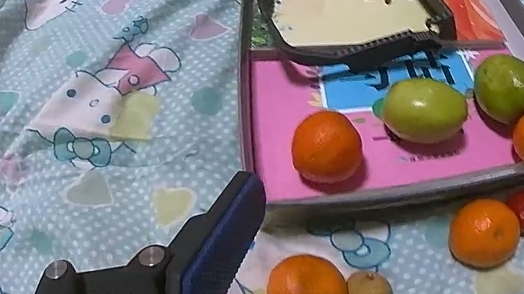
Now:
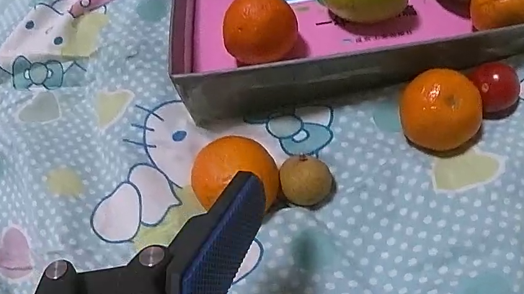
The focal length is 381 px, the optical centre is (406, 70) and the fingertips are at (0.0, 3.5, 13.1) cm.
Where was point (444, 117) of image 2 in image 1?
[490, 246]
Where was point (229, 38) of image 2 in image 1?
[299, 158]
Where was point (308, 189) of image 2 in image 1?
out of view
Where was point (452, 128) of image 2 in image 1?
[495, 253]
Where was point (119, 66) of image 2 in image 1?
[179, 163]
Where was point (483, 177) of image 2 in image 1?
[515, 291]
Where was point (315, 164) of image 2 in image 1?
[379, 282]
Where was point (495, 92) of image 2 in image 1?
out of view
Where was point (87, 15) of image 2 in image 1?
[135, 94]
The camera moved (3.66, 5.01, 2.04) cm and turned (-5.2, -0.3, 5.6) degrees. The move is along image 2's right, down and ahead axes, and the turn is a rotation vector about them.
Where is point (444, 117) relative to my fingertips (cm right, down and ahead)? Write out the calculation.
Same point in image 1: (490, 246)
Lens distortion: too large to triangulate
Depth by eye ≈ 16.8 cm
Right of the camera = (x - centre x) * depth / focal length = (444 - 406) * 16.8 / 381 = 1.7 cm
Down from the camera = (y - centre y) * depth / focal length = (117 - 70) * 16.8 / 381 = 2.1 cm
From the fingertips = (right, down, depth) - fingertips = (1.7, 2.1, 16.8) - (0.0, 3.5, 13.1) = (1.7, -1.4, 3.7) cm
Between the fingers? no
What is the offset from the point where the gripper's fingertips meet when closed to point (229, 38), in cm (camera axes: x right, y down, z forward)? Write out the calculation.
Same point in image 1: (299, 158)
Lens distortion: too large to triangulate
Depth by eye ≈ 17.1 cm
Right of the camera ≈ -8.6 cm
Down from the camera ≈ -1.6 cm
From the fingertips = (right, down, depth) - fingertips = (-8.6, -1.6, 17.1) - (0.0, 3.5, 13.1) = (-8.6, -5.1, 4.0) cm
Between the fingers? no
